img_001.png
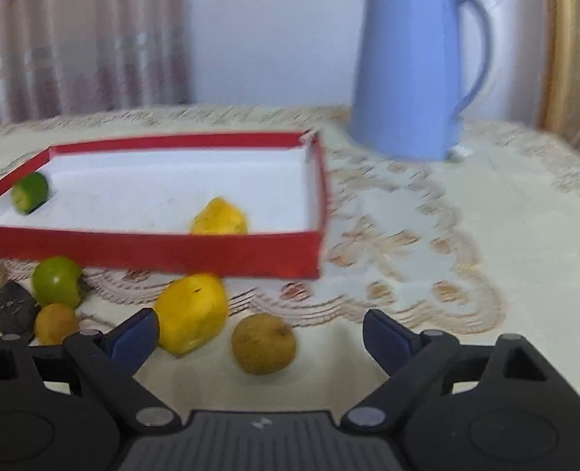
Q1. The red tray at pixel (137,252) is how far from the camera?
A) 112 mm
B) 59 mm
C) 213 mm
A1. C)

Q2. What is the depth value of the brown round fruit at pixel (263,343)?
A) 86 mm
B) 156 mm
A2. B)

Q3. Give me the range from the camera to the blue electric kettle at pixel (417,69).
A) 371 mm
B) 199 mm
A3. A)

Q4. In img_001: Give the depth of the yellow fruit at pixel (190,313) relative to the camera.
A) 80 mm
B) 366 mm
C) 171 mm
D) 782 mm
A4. C)

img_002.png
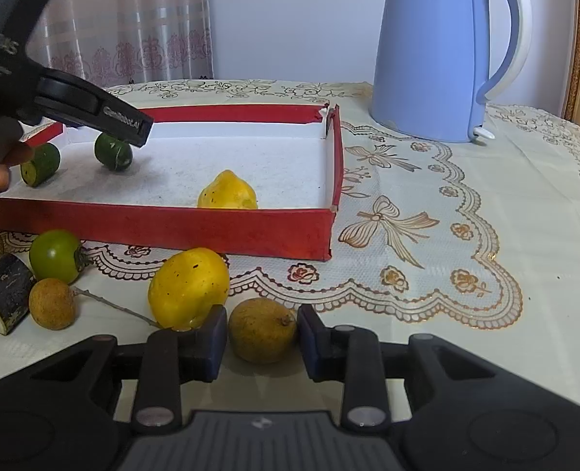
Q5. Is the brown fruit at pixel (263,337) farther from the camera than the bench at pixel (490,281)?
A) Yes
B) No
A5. B)

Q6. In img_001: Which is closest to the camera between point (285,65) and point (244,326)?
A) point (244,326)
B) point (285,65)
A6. A)

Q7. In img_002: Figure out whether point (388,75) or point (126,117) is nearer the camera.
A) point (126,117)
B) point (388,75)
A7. A)

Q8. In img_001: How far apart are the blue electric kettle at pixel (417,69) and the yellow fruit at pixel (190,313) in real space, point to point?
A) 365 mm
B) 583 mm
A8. A)

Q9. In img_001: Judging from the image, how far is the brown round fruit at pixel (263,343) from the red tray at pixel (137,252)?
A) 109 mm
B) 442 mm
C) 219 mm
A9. A)

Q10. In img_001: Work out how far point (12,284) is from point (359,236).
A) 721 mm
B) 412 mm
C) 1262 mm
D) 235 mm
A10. D)

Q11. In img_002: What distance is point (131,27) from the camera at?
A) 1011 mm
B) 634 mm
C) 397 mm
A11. A)

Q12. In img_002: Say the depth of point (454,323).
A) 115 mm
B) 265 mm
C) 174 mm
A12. C)

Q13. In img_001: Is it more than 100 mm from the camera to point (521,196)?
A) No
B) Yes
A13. B)

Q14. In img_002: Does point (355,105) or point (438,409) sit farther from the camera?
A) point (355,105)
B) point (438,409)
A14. A)

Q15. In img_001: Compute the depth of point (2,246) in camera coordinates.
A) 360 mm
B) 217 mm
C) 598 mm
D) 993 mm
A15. B)

